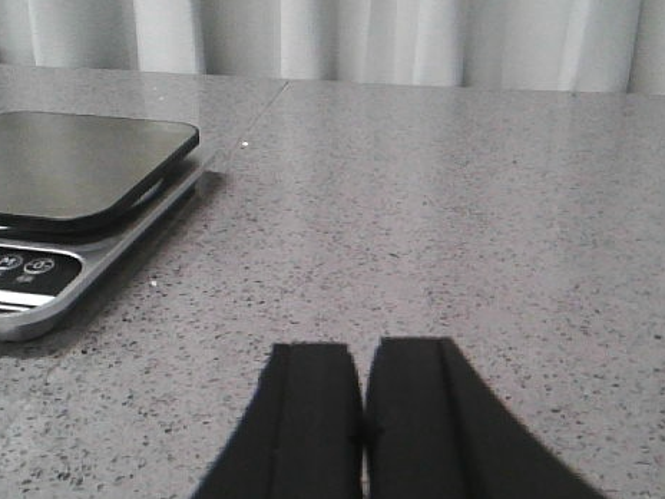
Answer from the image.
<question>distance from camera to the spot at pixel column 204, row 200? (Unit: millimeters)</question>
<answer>Depth: 428 millimeters.</answer>
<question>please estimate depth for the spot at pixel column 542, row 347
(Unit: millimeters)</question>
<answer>It's about 299 millimeters away.</answer>
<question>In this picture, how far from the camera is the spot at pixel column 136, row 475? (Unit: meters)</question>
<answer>Somewhere near 0.237 meters.</answer>
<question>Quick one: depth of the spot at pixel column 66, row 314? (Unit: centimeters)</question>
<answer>29.3 centimeters or so.</answer>
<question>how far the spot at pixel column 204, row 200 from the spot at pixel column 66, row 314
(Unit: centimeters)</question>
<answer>That's roughly 15.0 centimeters.</answer>
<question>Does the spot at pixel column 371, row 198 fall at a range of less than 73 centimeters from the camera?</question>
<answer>Yes.</answer>
